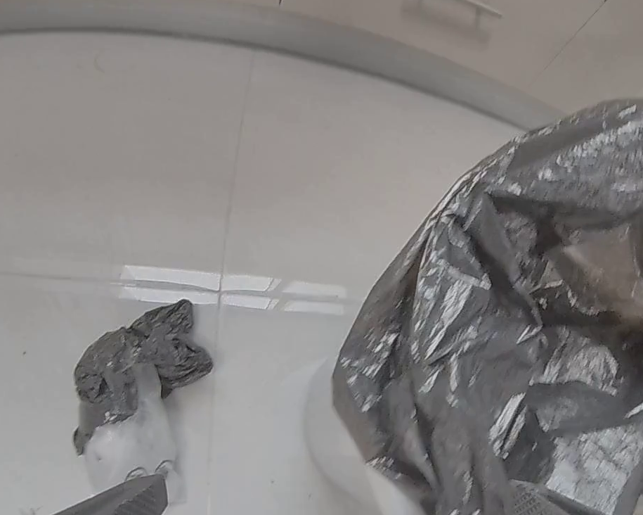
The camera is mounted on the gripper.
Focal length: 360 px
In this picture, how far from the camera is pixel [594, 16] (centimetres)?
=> 44.3 cm
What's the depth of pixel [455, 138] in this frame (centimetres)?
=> 64.9 cm
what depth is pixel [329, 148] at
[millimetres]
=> 544 mm
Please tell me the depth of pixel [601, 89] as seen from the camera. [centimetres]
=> 56.8 cm
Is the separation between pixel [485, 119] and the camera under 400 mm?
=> no
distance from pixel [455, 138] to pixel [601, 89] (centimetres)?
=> 31.9 cm
